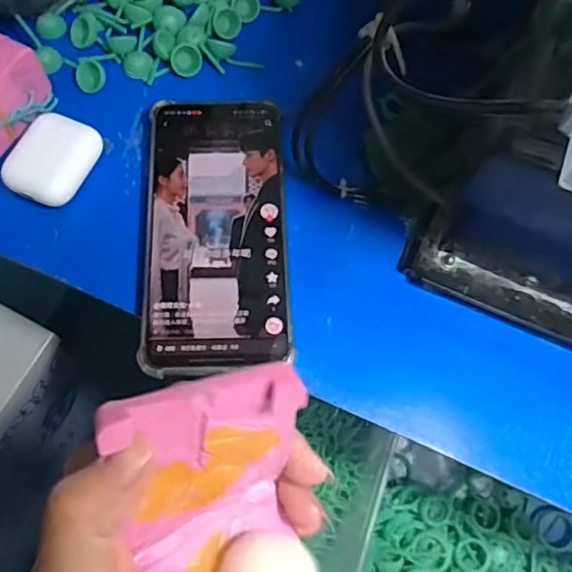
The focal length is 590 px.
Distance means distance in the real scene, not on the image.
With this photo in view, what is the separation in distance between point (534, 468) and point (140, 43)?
330mm

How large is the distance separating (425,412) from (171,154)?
19.5cm

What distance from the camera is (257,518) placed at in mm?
245

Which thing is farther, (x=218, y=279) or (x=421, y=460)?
(x=421, y=460)

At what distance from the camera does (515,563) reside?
0.402m

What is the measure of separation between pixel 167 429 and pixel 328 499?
23.8 cm

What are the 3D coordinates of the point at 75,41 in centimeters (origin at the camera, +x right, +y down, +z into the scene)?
(-13.8, -16.0, 36.7)

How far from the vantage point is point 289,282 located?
0.312 meters

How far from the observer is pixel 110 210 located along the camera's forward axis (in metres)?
0.327

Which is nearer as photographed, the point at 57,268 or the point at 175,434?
the point at 175,434

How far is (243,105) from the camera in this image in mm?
344

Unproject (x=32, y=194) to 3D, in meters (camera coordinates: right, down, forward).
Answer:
(-0.139, -0.050, 0.310)

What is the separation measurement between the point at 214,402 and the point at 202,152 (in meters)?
0.182

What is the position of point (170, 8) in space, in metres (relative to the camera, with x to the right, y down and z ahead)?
(-0.075, -0.181, 0.368)

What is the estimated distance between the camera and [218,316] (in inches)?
11.73

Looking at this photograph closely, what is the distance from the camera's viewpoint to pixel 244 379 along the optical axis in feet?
0.640

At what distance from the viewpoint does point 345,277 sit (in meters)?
0.324

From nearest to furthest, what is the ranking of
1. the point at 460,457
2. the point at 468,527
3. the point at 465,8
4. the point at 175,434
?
1. the point at 175,434
2. the point at 460,457
3. the point at 465,8
4. the point at 468,527

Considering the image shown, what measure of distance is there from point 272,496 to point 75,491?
3.83 inches

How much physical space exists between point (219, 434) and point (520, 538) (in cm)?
29.5

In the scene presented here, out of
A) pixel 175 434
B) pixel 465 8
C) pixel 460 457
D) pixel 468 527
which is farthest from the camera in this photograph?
pixel 468 527

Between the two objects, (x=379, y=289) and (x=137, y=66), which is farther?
(x=137, y=66)

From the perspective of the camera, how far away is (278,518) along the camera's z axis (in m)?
0.248
